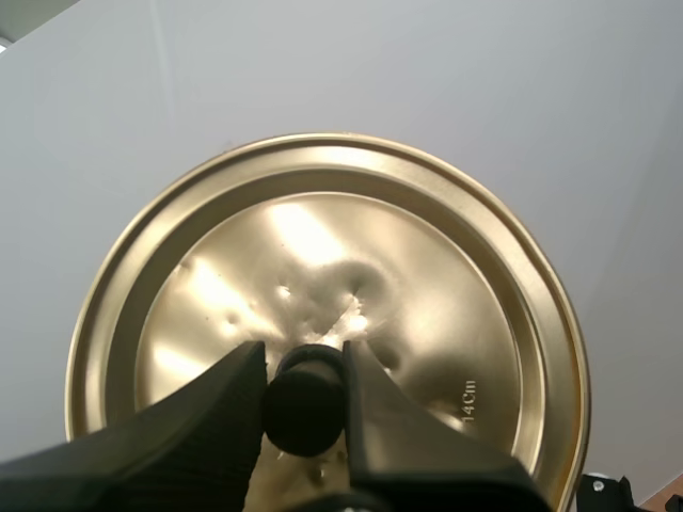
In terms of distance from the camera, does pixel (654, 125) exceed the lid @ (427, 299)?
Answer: yes
